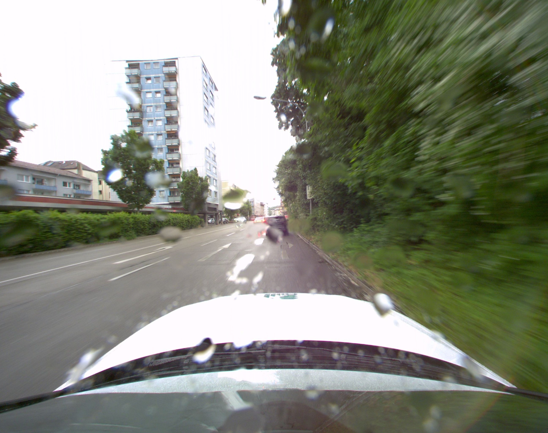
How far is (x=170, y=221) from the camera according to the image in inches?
1008

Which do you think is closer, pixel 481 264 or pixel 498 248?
pixel 498 248

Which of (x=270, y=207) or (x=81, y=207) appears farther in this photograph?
(x=81, y=207)

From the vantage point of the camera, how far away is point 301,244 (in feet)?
35.8

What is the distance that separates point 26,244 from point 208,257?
11543mm

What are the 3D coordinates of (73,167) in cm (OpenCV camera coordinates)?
(-5113, -1167, 5129)

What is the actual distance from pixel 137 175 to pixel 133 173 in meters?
0.43

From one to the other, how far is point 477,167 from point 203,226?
3906 centimetres

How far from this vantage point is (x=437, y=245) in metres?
3.08

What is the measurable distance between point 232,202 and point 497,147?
61.8 meters

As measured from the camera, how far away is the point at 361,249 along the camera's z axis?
5.55 meters

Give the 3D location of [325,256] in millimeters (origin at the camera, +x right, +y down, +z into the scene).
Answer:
(1641, 1381, 6987)

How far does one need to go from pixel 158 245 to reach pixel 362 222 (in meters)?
11.0

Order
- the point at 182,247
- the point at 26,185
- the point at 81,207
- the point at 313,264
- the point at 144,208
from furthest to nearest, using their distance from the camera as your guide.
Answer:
1. the point at 26,185
2. the point at 144,208
3. the point at 81,207
4. the point at 182,247
5. the point at 313,264

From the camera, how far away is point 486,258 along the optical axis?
2.32m

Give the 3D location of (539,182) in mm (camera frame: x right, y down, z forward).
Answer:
(2171, -272, 1704)

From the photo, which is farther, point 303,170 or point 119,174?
point 119,174

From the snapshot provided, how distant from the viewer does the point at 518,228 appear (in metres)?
2.22

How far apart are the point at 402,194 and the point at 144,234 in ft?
78.2

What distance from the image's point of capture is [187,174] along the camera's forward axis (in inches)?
1338

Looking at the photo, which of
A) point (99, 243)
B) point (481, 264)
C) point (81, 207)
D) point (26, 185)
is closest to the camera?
point (481, 264)

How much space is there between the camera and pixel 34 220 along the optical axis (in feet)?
37.7

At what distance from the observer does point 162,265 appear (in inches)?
265
